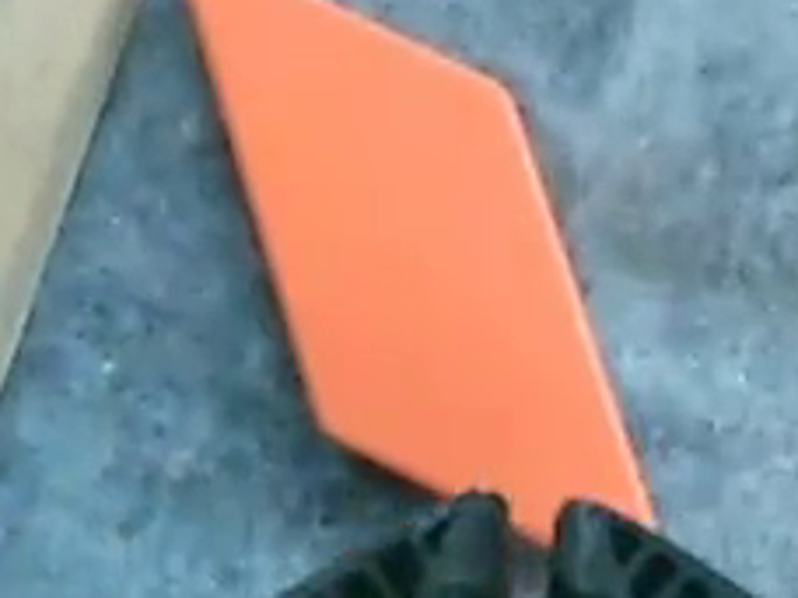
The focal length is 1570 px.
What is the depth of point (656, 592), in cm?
11.4
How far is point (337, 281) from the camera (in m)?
0.137
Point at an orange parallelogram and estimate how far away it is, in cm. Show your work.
Pixel: (411, 232)
Opposite edges: (269, 277), (544, 184)
Size in pixels = sqrt((544 - 269)^2 + (277 - 184)^2) = 290 px
True size ≈ 2.5 cm
Depth = focal length * true size / size in pixels = 1570 * 2.5 / 290 = 13.5 cm
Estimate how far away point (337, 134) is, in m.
0.139
